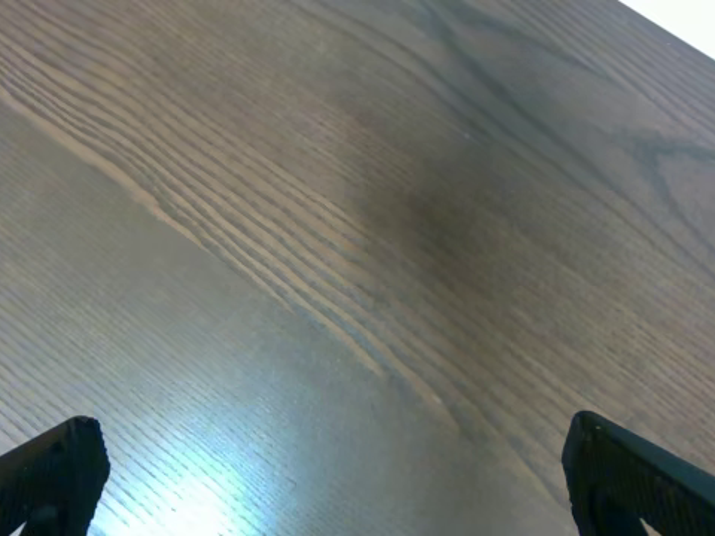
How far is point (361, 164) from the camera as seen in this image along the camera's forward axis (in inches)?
13.87

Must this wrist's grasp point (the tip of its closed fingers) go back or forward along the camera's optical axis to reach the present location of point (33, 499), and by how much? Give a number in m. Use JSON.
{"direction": "back", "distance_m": 0.023}

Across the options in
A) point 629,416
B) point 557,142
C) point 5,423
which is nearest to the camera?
point 5,423

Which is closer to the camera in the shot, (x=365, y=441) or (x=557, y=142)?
(x=365, y=441)

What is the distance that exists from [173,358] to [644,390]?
324 millimetres

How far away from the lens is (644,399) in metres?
0.35

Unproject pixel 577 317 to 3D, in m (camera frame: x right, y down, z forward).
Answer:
(0.154, 0.035, 0.351)

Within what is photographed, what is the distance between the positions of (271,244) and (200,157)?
0.08 meters

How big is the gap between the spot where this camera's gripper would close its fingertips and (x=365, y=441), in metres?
0.24

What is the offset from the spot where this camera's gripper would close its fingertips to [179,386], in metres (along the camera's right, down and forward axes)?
(-0.111, 0.045, 0.218)

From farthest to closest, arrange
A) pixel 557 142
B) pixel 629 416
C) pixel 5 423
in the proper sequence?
pixel 557 142 > pixel 629 416 > pixel 5 423

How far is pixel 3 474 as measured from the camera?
6.6 cm

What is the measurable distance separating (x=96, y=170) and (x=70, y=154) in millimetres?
23

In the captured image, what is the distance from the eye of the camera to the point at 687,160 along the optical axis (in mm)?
380

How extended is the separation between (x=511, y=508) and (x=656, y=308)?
0.17 m

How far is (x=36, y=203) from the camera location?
32.1 centimetres

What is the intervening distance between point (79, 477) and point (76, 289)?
271 millimetres

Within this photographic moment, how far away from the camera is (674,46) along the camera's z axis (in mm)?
395

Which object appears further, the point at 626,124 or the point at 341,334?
the point at 626,124

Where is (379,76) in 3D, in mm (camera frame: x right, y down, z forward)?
(16, -144, 365)

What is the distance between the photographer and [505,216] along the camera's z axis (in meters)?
0.36

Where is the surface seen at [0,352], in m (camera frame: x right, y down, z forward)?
(-0.237, 0.056, 0.302)

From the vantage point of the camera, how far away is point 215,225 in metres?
0.33

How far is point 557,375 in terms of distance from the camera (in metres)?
0.34

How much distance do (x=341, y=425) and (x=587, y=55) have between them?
0.34 m

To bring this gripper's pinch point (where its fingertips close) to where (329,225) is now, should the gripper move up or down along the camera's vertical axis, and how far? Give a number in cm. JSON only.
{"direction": "up", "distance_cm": 6.4}
